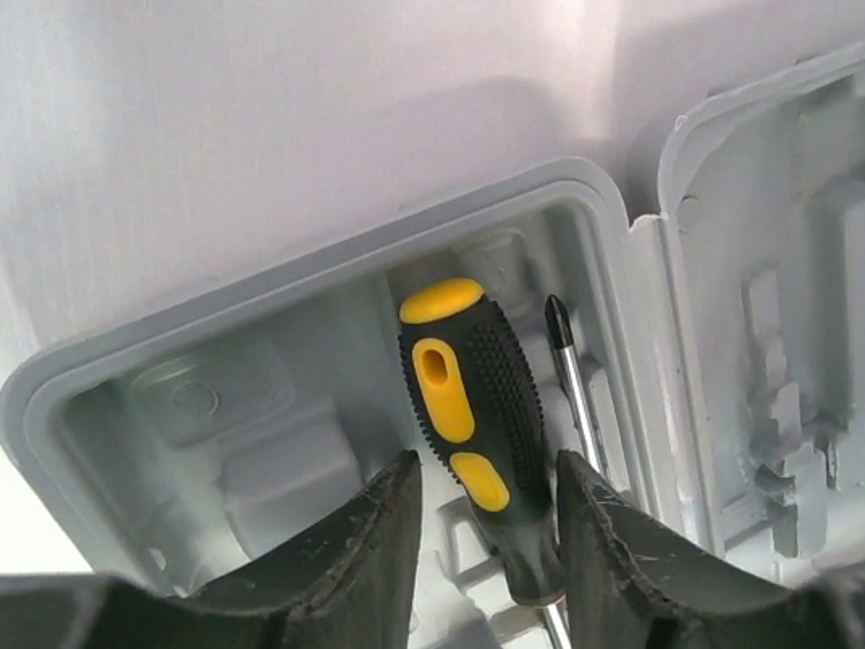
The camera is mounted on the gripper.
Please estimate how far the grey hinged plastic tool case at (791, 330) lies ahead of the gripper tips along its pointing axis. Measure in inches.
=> 1.8 inches.
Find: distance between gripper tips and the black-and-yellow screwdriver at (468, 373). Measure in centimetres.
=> 3.3 centimetres.
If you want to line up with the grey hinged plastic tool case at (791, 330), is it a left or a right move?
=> Right.
